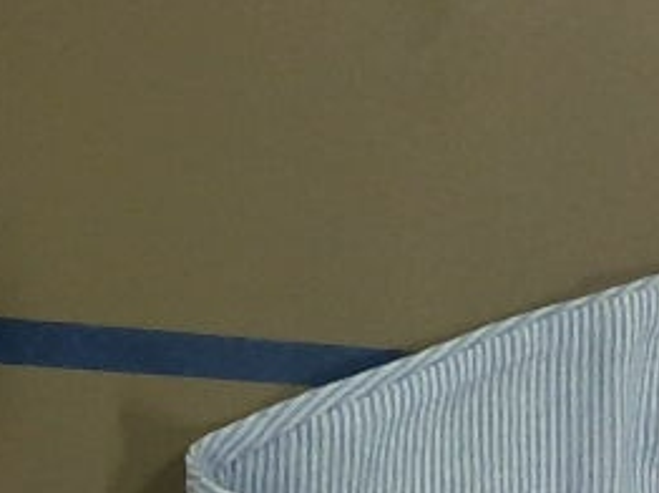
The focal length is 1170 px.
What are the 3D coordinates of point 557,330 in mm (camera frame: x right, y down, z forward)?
(55, 21, 288)

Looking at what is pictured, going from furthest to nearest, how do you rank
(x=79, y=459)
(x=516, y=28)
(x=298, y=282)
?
1. (x=516, y=28)
2. (x=298, y=282)
3. (x=79, y=459)

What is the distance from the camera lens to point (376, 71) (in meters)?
0.279

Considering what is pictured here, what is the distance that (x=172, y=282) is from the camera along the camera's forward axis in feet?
0.847

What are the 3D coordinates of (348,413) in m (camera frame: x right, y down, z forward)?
(0.004, 0.038, 0.267)

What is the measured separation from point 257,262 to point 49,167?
5.1 centimetres

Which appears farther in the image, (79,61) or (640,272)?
(640,272)

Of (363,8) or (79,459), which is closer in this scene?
(79,459)

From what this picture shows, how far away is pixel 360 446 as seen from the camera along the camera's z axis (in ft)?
0.880

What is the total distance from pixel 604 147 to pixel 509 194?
3.0 cm

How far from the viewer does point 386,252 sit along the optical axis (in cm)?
27.7

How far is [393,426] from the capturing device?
27.2 centimetres

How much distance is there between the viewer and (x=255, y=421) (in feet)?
0.861

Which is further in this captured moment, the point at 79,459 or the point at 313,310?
the point at 313,310

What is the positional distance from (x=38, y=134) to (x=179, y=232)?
37mm

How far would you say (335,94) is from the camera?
275 millimetres

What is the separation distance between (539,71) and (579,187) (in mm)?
30

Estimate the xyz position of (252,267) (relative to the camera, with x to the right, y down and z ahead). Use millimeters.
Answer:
(-17, 5, 265)

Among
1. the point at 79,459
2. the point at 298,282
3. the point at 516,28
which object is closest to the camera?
the point at 79,459

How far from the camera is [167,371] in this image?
0.256 meters

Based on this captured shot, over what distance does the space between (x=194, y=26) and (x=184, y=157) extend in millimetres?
30

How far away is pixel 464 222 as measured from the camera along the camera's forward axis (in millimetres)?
284

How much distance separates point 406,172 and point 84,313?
0.083 metres
